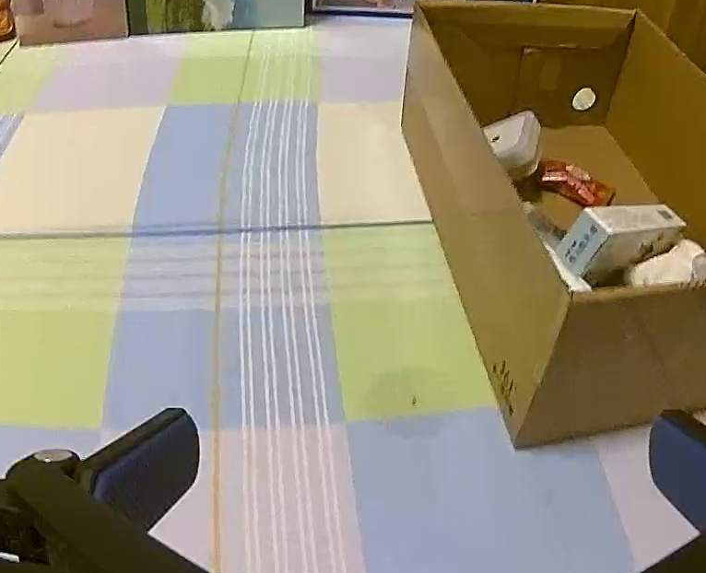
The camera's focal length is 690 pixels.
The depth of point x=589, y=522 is 35cm.
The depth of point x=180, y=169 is 55cm.
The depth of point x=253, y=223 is 51cm.
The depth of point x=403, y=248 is 50cm.
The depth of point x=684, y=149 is 50cm.
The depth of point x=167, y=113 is 61cm.
